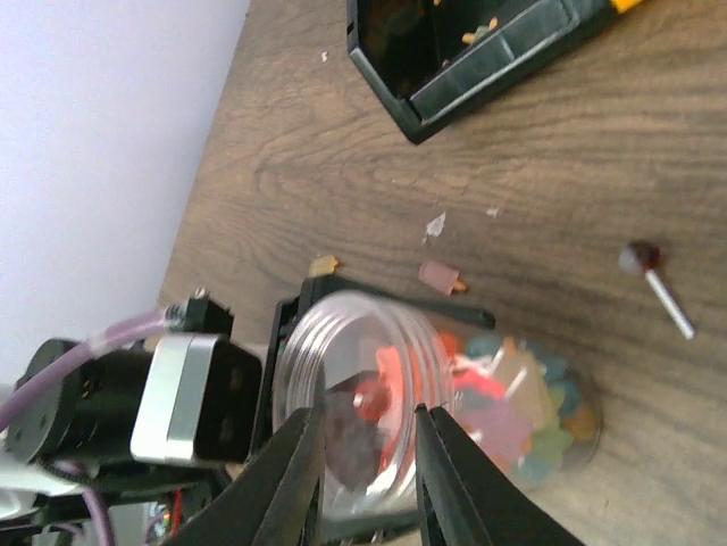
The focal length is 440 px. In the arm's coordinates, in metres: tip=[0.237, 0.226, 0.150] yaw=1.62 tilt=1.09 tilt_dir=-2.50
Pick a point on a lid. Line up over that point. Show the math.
Lid: at (365, 357)
Going straight down, the gripper lands at: (604, 442)
Offset right in the image ≈ -0.029 m
Offset up in the image ≈ 0.023 m
Image right, in the arm's axes = (cos(yaw), sin(yaw)) = (cos(1.62), sin(1.62)) = (-0.049, 0.999)
Image up, in the arm's axes = (-sin(yaw), cos(yaw)) = (-0.999, -0.049)
Move = offset right * image right + offset up * image up = -0.029 * (-0.049, 0.999) + 0.023 * (-0.999, -0.049) = (-0.022, -0.030) m
Goal = tip + move = (0.237, 0.226) + (-0.022, -0.030) = (0.215, 0.196) m
Distance to move = sqrt((-0.022)^2 + (-0.030)^2) = 0.037 m
Lined up already (within 0.02 m)? 0.037 >= 0.02, so no
